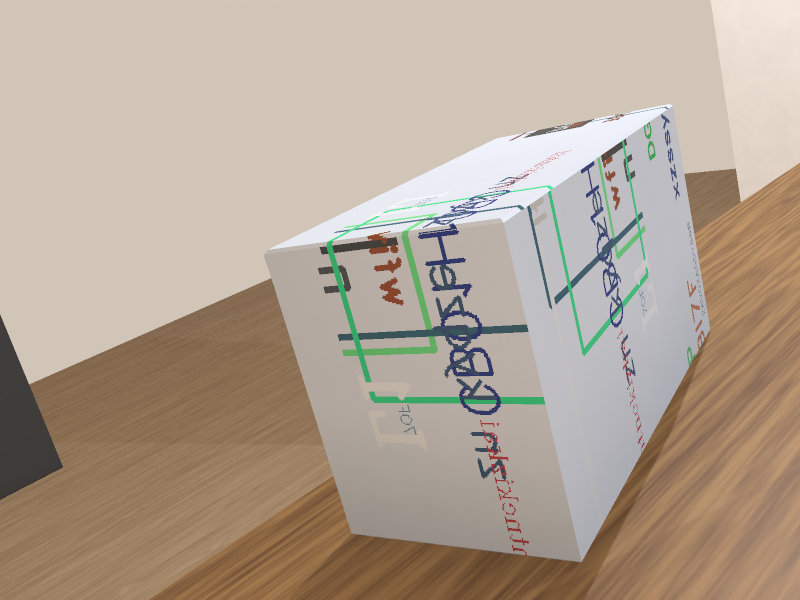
the point at (621, 314) z-depth: 20.3 cm.
more distant of the point at (552, 132) / the box at pixel (500, 334): The point at (552, 132).
nearer the camera, the point at (788, 5) or the point at (75, 508): The point at (788, 5).
deeper of the point at (687, 543) and the point at (770, 238): The point at (770, 238).
the point at (710, 298) z distance from camera: 30.2 cm.
direct distance the point at (552, 132)–the box at pixel (500, 334): 11.9 cm.
Euclidean the point at (710, 298)–the point at (788, 5): 157.1 cm.
